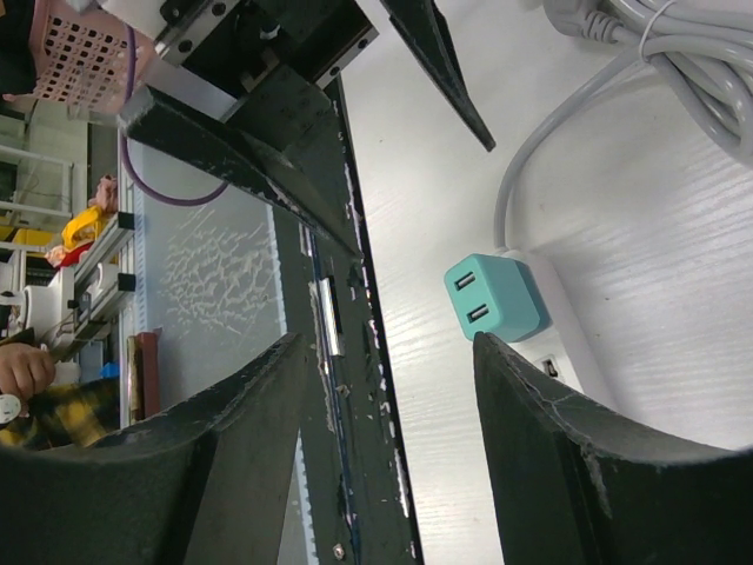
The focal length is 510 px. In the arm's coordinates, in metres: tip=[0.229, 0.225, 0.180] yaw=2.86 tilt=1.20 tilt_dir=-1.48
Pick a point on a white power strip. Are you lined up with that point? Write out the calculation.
White power strip: at (555, 350)
Going straight down, the gripper lands at: (610, 352)
Error right in the image ≈ -0.017 m
Error up in the image ≈ 0.000 m
Image right, in the arm's axes = (cos(yaw), sin(yaw)) = (cos(2.86), sin(2.86)) = (-0.961, 0.278)
Image up, in the arm's axes = (-sin(yaw), cos(yaw)) = (-0.278, -0.961)
Move = error right × image right + error up × image up = -0.017 × (-0.961, 0.278) + 0.000 × (-0.278, -0.961) = (0.016, -0.005) m
Goal = tip + move = (0.229, 0.225) + (0.016, -0.005) = (0.245, 0.220) m
Length of the move = √(0.016² + (-0.005)²) = 0.017 m
Lined up (within 0.02 m)? 0.017 < 0.02, so yes
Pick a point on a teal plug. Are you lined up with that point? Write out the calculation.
Teal plug: at (490, 285)
Going straight down, the gripper lands at: (610, 352)
Error right in the image ≈ -0.027 m
Error up in the image ≈ 0.031 m
Image right, in the arm's axes = (cos(yaw), sin(yaw)) = (cos(2.86), sin(2.86)) = (-0.961, 0.278)
Image up, in the arm's axes = (-sin(yaw), cos(yaw)) = (-0.278, -0.961)
Move = error right × image right + error up × image up = -0.027 × (-0.961, 0.278) + 0.031 × (-0.278, -0.961) = (0.017, -0.037) m
Goal = tip + move = (0.229, 0.225) + (0.017, -0.037) = (0.246, 0.188) m
Length of the move = √(0.017² + (-0.037)²) = 0.041 m
Lined up (within 0.02 m)? 0.041 ≥ 0.02, so no
